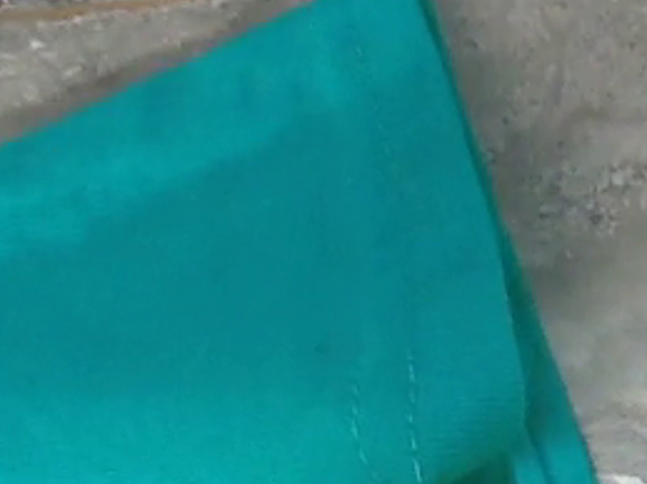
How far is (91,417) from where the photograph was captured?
18.0 centimetres

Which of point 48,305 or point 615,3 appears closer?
point 615,3

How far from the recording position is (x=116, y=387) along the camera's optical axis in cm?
17.8

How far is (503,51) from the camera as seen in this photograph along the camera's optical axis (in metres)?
0.148

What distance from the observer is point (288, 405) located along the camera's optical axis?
168 mm

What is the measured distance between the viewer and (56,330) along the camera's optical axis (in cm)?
18.1

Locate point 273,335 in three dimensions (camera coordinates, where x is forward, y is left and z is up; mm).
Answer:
(167, 8, -16)

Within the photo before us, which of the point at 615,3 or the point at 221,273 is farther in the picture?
the point at 221,273

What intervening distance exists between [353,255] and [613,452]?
52 millimetres

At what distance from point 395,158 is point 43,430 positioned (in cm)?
8.3

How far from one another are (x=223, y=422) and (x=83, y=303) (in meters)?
0.033

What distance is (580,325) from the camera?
0.502ft

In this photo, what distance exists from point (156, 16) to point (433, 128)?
5.2 cm

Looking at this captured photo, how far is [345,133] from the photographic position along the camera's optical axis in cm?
15.6

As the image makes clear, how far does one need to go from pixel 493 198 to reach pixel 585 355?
0.029 metres

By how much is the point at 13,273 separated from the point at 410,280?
0.074m

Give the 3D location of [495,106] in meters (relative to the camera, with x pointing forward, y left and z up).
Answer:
(0.150, -0.027, 0.021)

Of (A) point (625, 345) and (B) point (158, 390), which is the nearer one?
(A) point (625, 345)

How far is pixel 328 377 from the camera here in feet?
0.542

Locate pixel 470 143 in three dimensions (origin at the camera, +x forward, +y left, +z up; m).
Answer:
(0.151, -0.023, 0.015)

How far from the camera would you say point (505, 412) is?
0.153 meters
